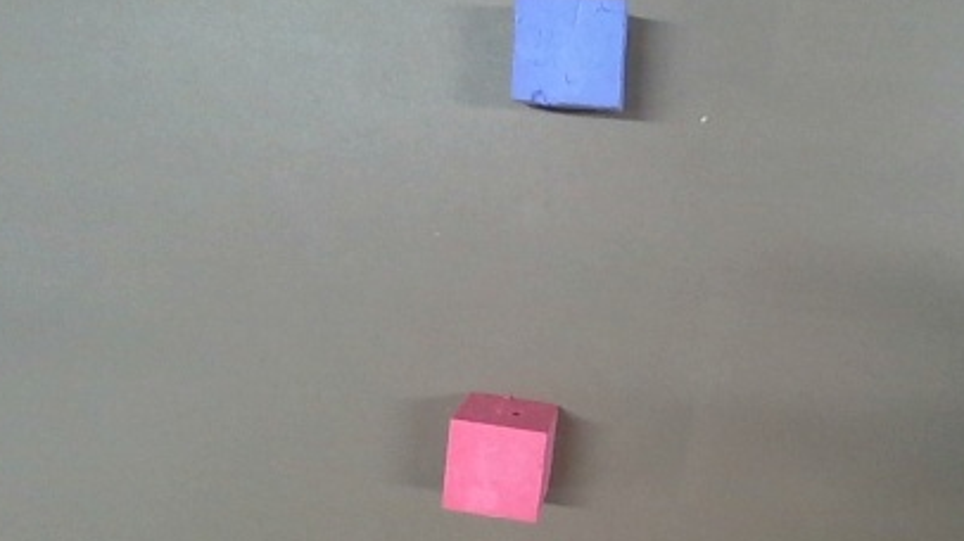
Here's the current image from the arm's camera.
In this image, the depth of the pinkish-red cube located at [499, 459] is roughly 558 millimetres.
For the pinkish-red cube located at [499, 459], the width is 65 millimetres.
Seen from the camera, the purple-blue cube located at [571, 53] lies at a depth of 509 millimetres.
